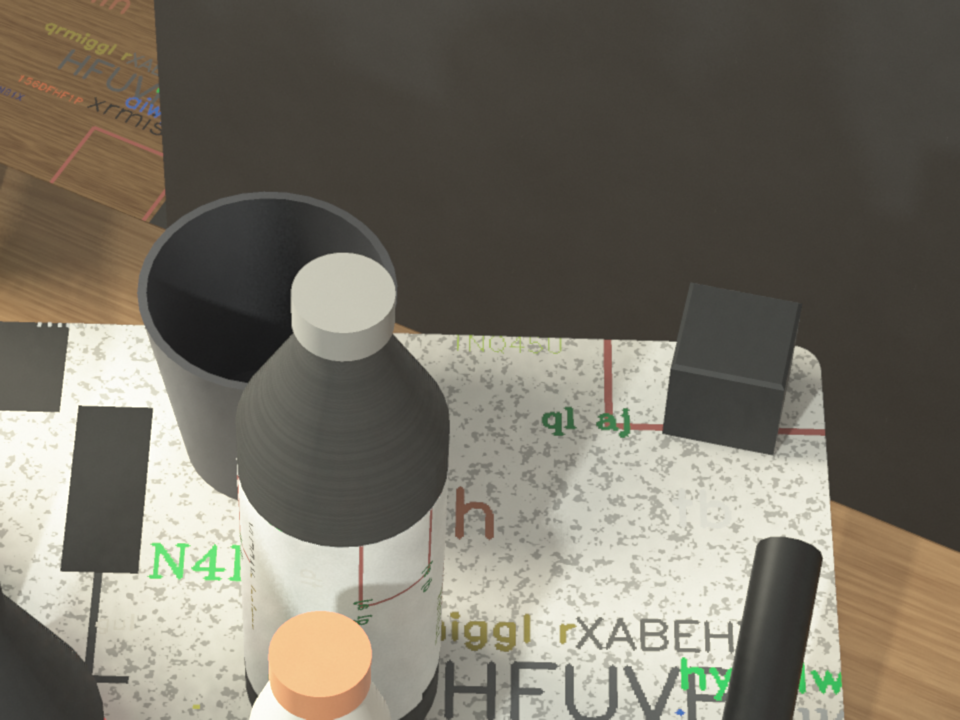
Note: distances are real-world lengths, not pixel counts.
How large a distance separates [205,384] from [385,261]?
0.256 feet

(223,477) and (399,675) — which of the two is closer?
(399,675)

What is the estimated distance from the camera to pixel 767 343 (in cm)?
115.7

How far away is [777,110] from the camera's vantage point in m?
1.540

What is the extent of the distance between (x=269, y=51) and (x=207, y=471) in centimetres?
56.4

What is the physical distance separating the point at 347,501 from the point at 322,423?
0.027 meters

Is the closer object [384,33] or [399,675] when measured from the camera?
[399,675]

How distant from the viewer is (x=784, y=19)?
1495 millimetres

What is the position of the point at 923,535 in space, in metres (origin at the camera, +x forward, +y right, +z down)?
(1.720, 0.230, 0.091)

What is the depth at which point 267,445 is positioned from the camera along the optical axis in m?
0.985

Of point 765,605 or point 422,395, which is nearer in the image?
point 422,395

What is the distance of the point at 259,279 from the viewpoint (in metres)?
1.160

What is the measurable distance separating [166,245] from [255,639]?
0.478 feet

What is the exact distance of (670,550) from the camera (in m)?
1.150

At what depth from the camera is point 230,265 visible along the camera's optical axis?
1.153 m

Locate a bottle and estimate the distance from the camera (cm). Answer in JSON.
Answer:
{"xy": [345, 483], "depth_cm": 98.0}

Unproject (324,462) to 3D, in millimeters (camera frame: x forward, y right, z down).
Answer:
(977, -46, 30)

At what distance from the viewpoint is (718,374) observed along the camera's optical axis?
1149mm
